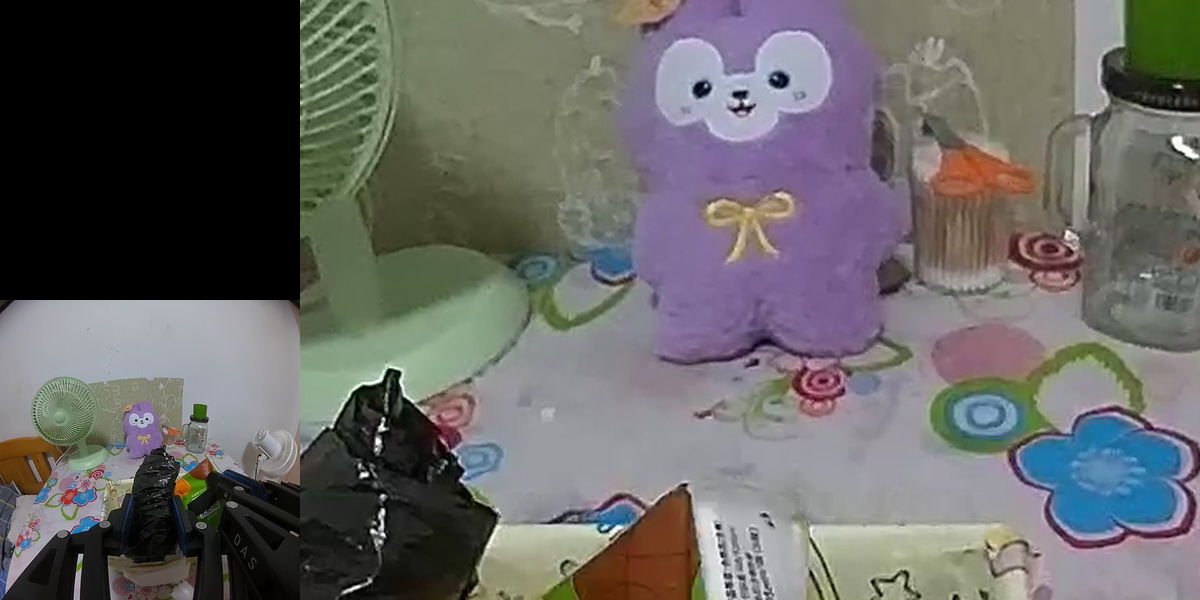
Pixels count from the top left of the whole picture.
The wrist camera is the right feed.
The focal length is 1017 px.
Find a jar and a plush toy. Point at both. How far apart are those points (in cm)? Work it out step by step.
Jar: pixel (1165, 201), depth ≈ 44.6 cm
Plush toy: pixel (754, 168), depth ≈ 49.1 cm
Offset in the image plane ≈ 19.6 cm
Depth offset = 49.1 - 44.6 = 4.5 cm
Total distance = √(offset in the image plane² + depth offset²) = √(19.6² + 4.5²) = 20.1 cm
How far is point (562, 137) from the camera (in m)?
0.62
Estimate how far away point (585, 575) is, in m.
0.14
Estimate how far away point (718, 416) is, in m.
0.49
